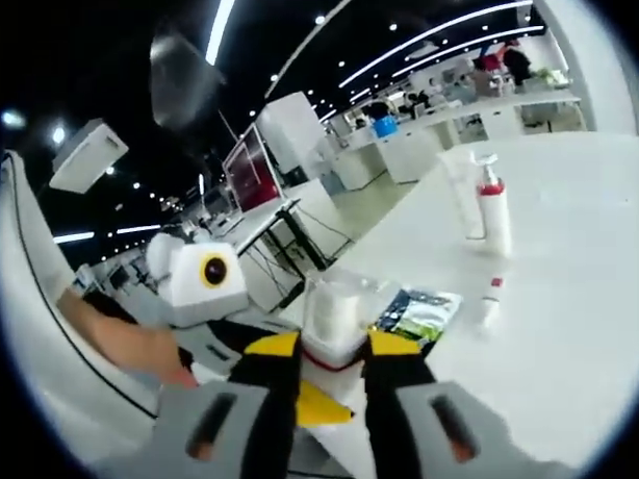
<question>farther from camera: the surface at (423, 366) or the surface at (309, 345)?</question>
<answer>the surface at (309, 345)</answer>
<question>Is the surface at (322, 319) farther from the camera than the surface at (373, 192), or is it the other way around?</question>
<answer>the surface at (373, 192)</answer>
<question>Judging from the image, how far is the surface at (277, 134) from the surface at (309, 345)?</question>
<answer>493.1 cm</answer>
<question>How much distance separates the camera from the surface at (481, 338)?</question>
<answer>19.2 cm</answer>
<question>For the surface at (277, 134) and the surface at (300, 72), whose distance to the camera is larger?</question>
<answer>the surface at (277, 134)</answer>
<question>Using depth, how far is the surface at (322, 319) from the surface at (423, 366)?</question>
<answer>4.8 cm</answer>
